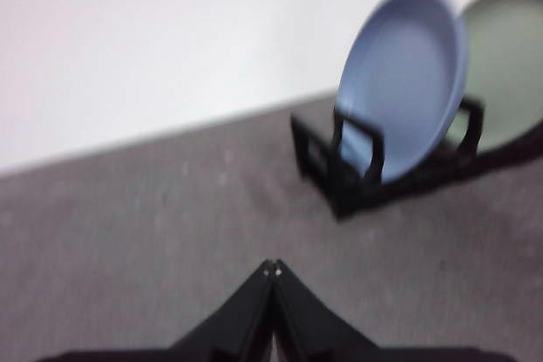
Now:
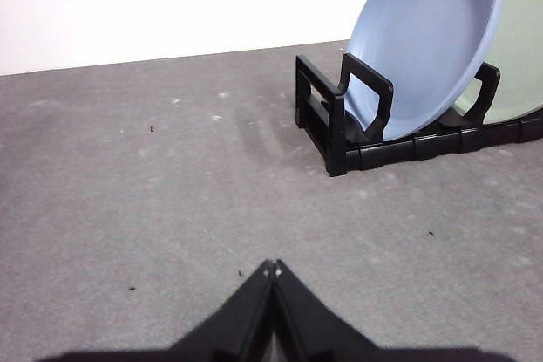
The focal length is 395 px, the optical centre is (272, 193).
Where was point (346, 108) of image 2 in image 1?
[343, 155]
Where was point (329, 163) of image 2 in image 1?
[335, 208]
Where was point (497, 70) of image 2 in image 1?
[480, 101]
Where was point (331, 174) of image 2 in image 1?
[338, 218]
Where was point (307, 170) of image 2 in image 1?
[314, 218]
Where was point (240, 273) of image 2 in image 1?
hidden
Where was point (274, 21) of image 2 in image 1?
[269, 84]
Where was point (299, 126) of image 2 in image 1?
[302, 177]
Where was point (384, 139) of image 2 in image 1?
[383, 181]
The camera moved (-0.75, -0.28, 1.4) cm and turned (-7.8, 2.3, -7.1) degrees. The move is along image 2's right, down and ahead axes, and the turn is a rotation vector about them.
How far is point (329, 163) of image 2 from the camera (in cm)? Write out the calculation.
In image 1: (335, 208)
Lens distortion: small
With the camera's turn undone = (335, 208) rotated by (7.8, -2.3, 7.1) degrees = (320, 161)
Parallax in x = 320 - 329 = -9 px, too small to triangulate
Estimated depth ≈ 36.5 cm
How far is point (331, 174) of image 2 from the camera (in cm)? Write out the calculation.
In image 1: (338, 218)
Lens distortion: small
With the camera's turn undone = (338, 218) rotated by (7.8, -2.3, 7.1) degrees = (322, 171)
Parallax in x = 322 - 331 = -9 px, too small to triangulate
Estimated depth ≈ 36.6 cm
